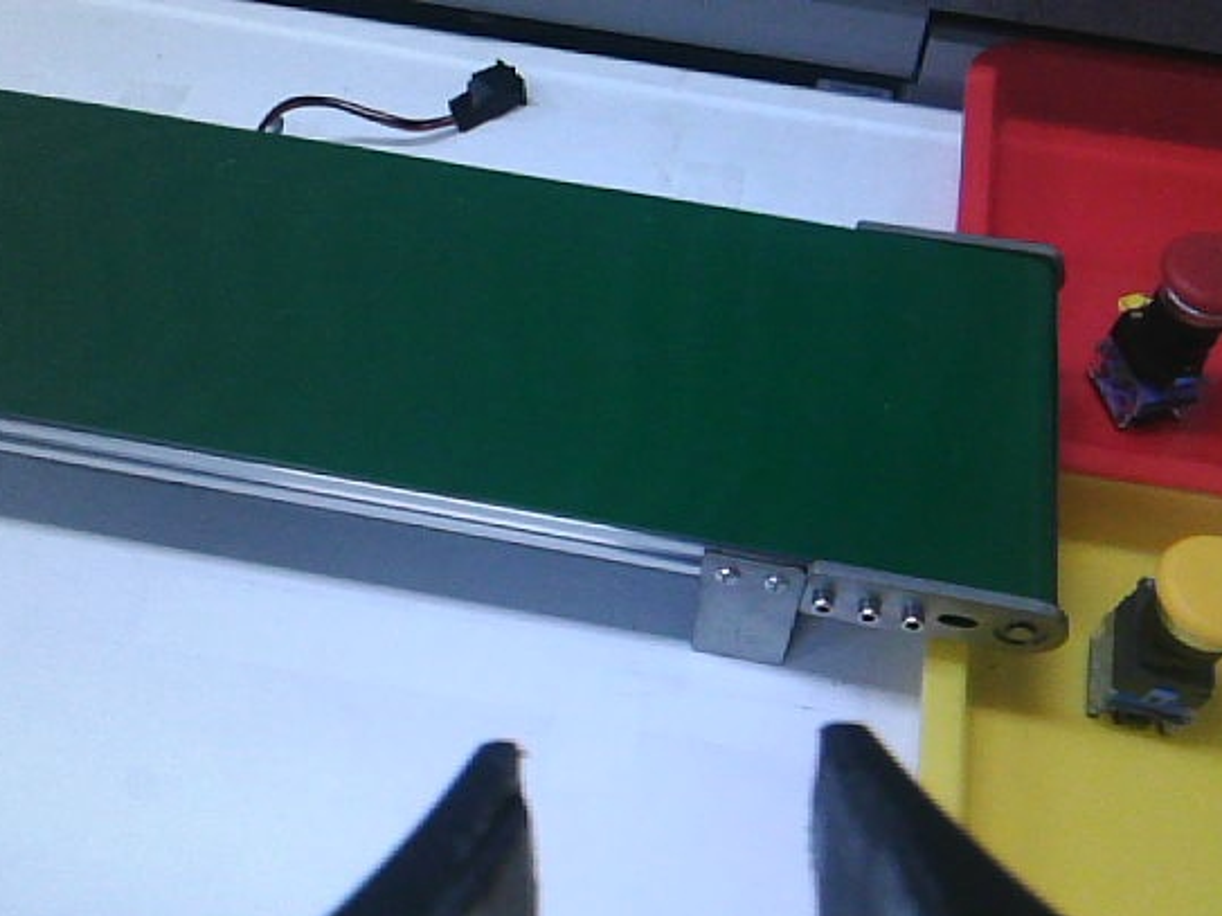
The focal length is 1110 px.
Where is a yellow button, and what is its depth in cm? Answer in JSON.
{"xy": [1220, 595], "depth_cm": 33.6}
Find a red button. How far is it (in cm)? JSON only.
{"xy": [1216, 271], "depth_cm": 40.6}
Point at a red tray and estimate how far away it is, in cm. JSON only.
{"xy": [1101, 151], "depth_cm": 55.4}
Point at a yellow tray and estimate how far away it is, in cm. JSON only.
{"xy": [1216, 849], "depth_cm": 36.9}
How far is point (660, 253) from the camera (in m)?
0.412
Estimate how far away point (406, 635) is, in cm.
40.2
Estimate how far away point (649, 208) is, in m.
0.423
